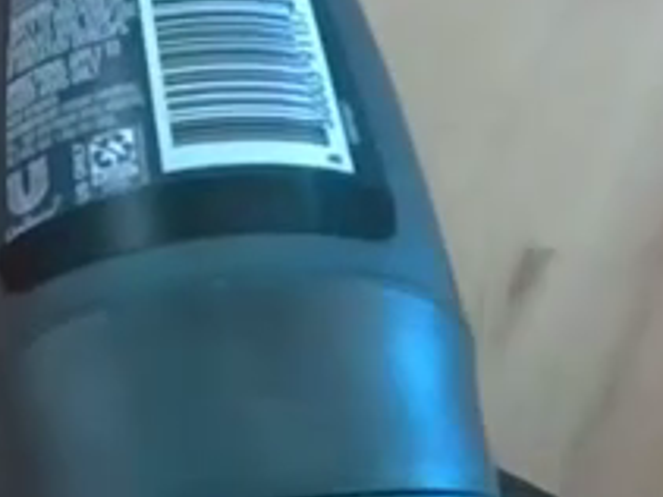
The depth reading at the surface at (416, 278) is 0.087 m.
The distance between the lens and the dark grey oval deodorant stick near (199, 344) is 0.077 m.
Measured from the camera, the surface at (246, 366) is 0.077 m away.
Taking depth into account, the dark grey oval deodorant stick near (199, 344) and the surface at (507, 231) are 0.080 m apart.
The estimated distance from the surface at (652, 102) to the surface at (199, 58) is 0.090 m.
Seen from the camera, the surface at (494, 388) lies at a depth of 0.143 m.
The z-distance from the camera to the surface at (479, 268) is 0.146 m.
